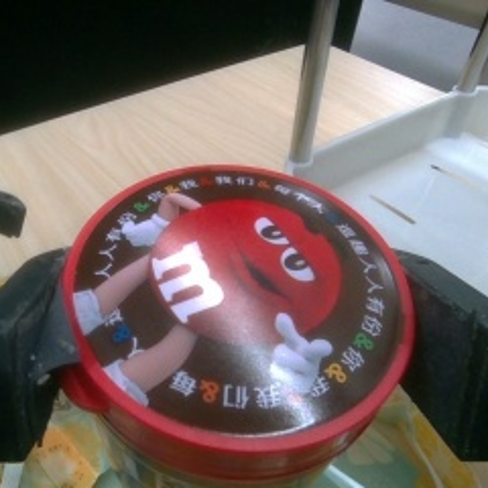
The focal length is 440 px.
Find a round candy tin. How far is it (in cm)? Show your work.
Pixel: (240, 306)
Endpoints: (72, 324), (411, 324)
Size in pixels = 411 - 72 = 339 px
Actual size ≈ 5.9 cm
Distance = focal length × actual size / size in pixels = 440 × 5.9 / 339 = 7.7 cm
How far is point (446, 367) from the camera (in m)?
0.075
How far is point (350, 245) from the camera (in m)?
0.087
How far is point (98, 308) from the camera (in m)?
0.077
